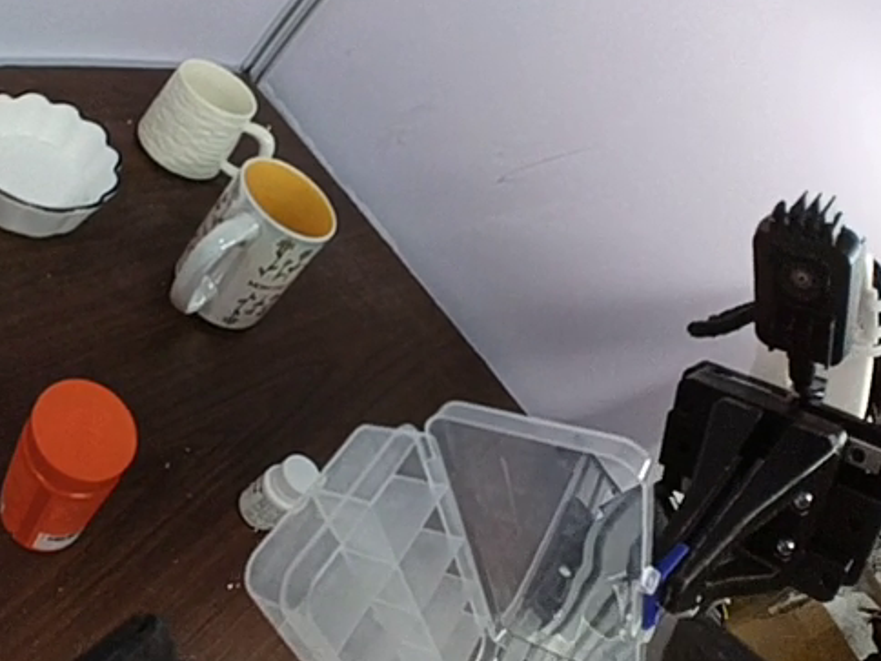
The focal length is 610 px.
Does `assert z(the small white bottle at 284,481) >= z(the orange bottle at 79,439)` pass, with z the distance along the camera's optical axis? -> Yes.
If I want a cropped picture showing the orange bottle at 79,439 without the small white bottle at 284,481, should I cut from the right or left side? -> Right.
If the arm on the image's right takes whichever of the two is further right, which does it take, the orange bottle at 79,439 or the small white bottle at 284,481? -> The small white bottle.
